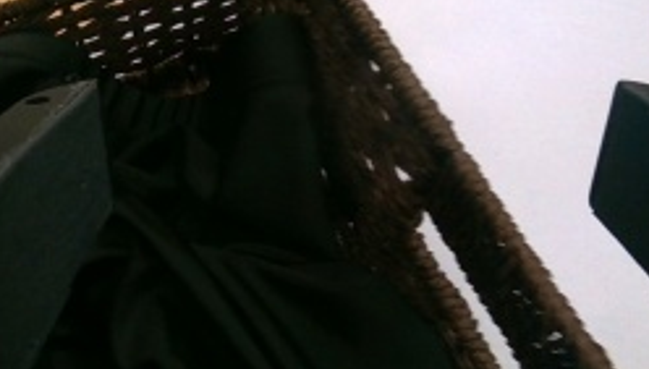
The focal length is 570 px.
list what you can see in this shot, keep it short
woven basket, black fabric, white surface, two gripper fingers
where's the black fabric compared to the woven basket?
inside the basket
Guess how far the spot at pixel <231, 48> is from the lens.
7.7 in
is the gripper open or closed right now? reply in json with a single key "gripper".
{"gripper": "open"}
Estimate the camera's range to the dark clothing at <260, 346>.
6.7 in
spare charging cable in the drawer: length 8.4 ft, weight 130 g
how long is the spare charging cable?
the spare charging cable is 8.4 ft long.
